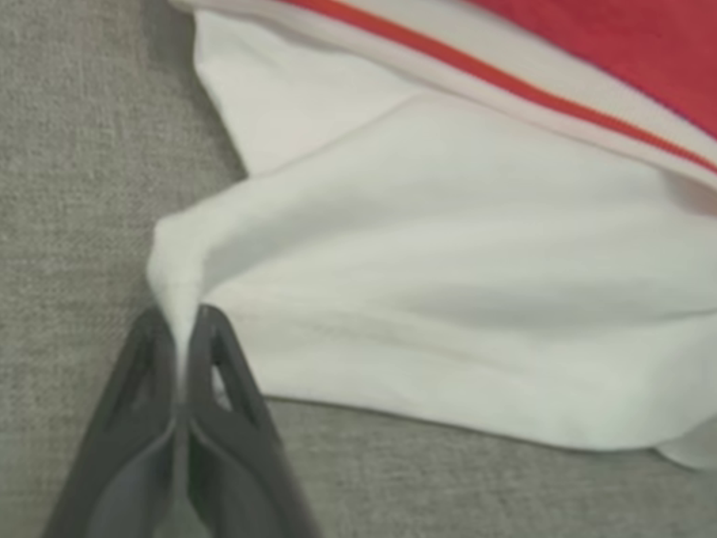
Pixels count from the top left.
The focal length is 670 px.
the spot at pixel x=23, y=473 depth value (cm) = 8
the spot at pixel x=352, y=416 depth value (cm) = 12
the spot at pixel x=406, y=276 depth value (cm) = 13
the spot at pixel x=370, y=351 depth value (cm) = 12
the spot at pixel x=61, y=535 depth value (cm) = 6
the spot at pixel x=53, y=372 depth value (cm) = 9
